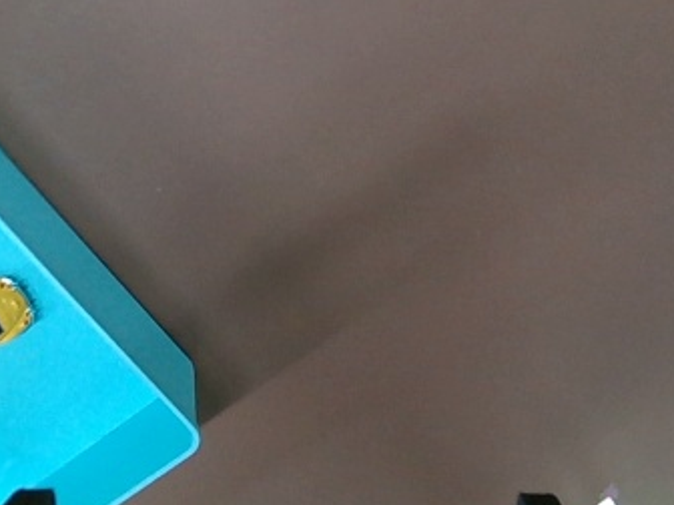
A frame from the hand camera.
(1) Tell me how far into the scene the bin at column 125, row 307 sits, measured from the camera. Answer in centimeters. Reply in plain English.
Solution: The bin at column 125, row 307 is at a depth of 55.0 cm.
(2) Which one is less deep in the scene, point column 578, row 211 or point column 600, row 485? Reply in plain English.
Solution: Of point column 578, row 211 and point column 600, row 485, the camera is closer to point column 578, row 211.
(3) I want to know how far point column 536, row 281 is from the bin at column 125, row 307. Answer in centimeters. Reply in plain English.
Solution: The real-world distance between point column 536, row 281 and the bin at column 125, row 307 is approximately 31.2 cm.
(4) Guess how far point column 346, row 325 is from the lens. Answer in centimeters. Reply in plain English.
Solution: Seen from the camera, point column 346, row 325 lies at a depth of 60.7 cm.
